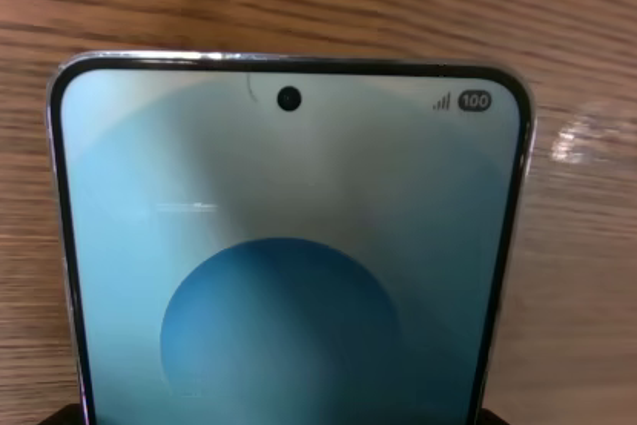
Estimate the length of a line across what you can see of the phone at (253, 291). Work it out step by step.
Real span ≈ 6.8 cm
Endpoints: (68, 291), (499, 291)
Span in pixels = 499 − 68 = 431 px
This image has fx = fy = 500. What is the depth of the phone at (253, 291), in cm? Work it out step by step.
Depth = focal length × real span ÷ span in pixels = 500 × 6.8 ÷ 431 = 7.9 cm
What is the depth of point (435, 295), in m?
0.079
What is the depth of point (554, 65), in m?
0.128
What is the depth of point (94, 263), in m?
0.075
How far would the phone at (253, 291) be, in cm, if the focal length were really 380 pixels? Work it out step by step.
Depth = focal length × real span ÷ span in pixels = 380 × 6.8 ÷ 431 = 6.0 cm
